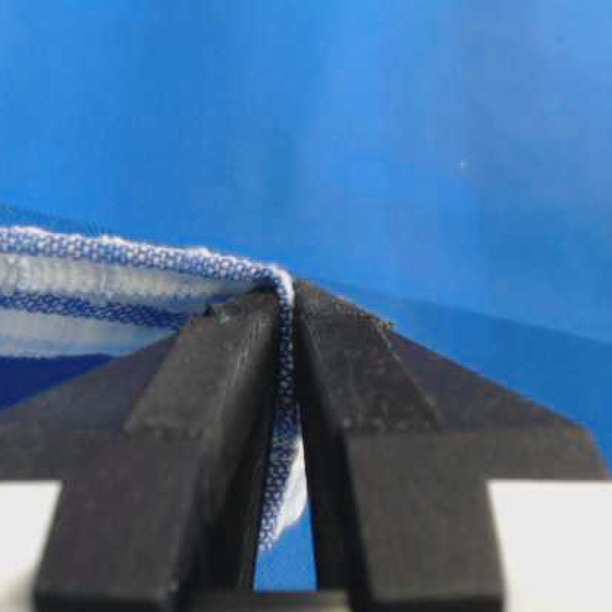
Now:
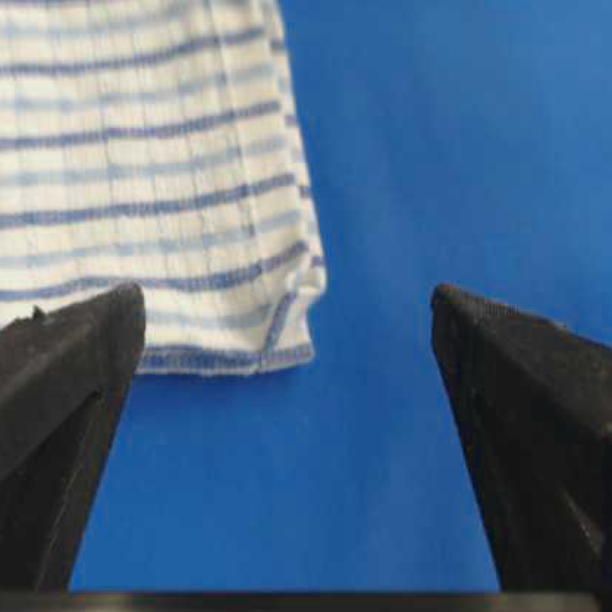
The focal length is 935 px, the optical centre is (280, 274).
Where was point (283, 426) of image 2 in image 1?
out of view
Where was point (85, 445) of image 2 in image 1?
on the gripper
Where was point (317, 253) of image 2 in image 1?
out of view
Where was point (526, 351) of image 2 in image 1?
on the gripper
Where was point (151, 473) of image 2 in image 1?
out of view
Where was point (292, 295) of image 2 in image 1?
out of view
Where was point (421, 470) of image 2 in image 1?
out of view
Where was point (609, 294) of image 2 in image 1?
out of view
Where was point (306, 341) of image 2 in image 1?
out of view
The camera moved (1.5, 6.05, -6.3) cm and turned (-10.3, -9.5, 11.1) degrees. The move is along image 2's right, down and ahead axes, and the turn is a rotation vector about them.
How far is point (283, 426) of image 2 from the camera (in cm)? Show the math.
In image 1: out of view, so can't triangulate
Depth ≈ 28.6 cm
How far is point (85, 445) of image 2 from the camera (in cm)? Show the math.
In image 1: it moves with the camera, so can't triangulate
Depth ≈ 12.7 cm
